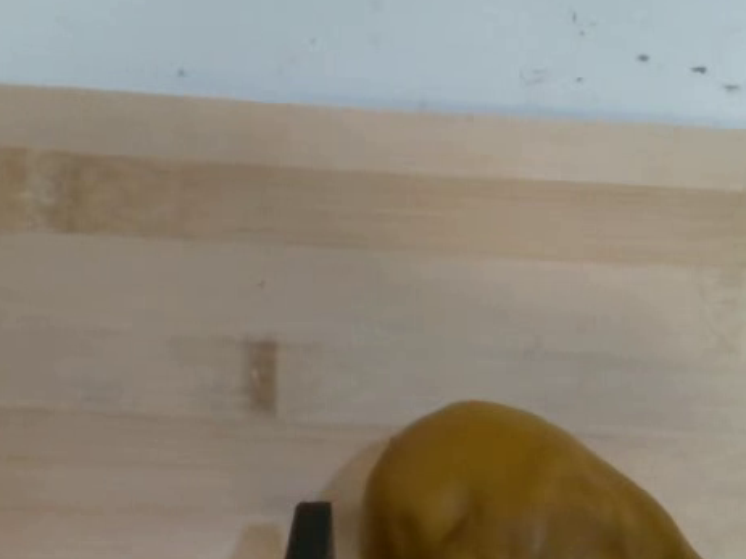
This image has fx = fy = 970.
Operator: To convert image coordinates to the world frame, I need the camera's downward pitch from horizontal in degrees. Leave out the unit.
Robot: 67
